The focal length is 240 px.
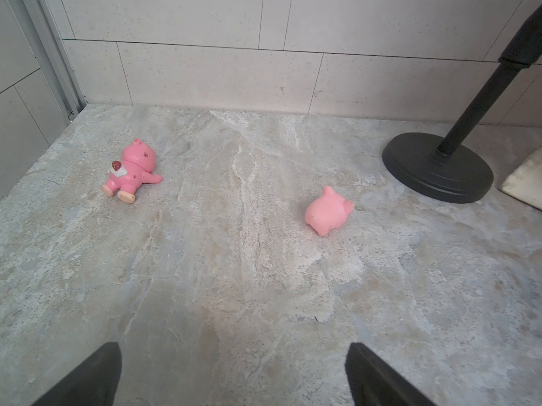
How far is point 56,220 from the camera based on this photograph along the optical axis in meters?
0.198

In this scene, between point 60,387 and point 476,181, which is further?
point 476,181

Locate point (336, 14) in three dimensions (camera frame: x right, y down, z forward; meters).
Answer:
(0.087, -0.246, 0.364)

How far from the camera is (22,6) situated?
0.827ft

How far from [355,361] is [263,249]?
0.130 meters

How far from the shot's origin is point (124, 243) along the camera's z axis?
194mm

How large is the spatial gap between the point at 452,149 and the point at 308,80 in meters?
0.218

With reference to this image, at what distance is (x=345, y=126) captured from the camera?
15.24 inches

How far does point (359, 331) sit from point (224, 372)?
10.0 cm

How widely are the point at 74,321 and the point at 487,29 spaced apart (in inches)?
23.01

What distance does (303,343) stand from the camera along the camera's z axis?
0.168 metres

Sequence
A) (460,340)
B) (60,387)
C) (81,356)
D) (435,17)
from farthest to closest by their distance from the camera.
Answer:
(435,17) > (460,340) > (81,356) > (60,387)

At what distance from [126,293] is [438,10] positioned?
0.503 meters

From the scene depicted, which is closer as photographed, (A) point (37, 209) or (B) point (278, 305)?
(B) point (278, 305)

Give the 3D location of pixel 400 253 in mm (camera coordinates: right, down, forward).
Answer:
(115, 44, 235)

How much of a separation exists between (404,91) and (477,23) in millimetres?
101

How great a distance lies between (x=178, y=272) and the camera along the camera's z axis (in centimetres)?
18.4

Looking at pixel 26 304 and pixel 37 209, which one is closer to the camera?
pixel 26 304

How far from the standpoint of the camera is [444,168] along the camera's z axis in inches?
12.16

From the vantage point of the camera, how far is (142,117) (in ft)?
1.102

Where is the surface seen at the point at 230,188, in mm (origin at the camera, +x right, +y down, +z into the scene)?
(-47, -14, 258)

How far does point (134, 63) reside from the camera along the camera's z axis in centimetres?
35.6

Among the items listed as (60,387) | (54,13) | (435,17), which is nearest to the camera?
(60,387)
